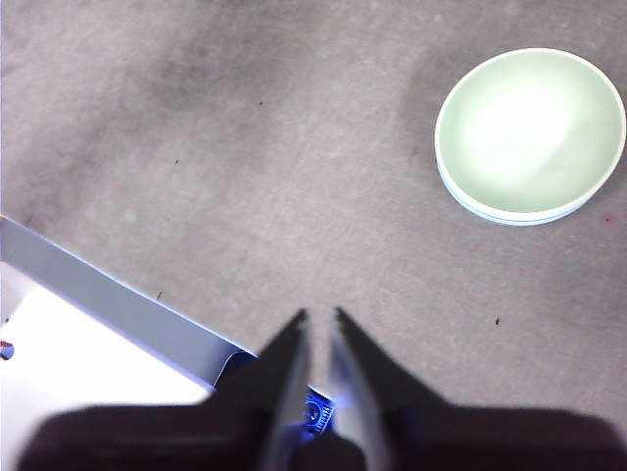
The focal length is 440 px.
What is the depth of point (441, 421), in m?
0.056
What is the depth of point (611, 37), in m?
0.431
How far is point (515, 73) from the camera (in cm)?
37.2
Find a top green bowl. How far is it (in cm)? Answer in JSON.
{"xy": [529, 132], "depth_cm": 40.2}
